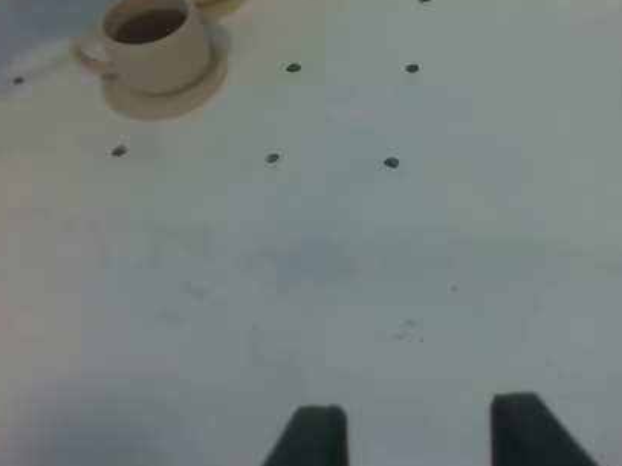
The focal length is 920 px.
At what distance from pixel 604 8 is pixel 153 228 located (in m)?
0.287

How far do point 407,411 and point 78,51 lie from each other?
31.5 cm

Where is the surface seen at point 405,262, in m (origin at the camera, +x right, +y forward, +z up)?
(0.045, 0.439, -0.014)

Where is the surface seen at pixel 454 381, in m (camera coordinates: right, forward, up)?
(0.062, 0.393, -0.064)

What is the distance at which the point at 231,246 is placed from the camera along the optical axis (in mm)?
464

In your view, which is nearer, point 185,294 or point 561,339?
point 561,339

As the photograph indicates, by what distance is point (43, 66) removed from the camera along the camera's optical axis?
0.581 metres

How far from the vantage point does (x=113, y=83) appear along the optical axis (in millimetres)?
547

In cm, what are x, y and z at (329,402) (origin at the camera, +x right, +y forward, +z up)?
(0.8, 39.7, -7.3)

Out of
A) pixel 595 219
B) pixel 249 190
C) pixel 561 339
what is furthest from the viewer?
pixel 249 190

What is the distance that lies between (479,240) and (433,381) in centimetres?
7.9

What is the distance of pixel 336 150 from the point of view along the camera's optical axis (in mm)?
494

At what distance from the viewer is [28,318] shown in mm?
457

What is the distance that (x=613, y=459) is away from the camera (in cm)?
35.9

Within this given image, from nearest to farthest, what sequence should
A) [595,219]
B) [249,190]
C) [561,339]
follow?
[561,339], [595,219], [249,190]

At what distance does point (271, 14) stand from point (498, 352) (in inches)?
11.09

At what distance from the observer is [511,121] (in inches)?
19.10

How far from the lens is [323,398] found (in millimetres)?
400

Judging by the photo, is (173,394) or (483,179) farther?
(483,179)

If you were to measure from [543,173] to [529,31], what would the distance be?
0.366 ft

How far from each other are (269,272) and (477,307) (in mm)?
103

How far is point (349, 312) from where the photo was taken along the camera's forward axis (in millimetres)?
426

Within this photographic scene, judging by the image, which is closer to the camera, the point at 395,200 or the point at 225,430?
the point at 225,430
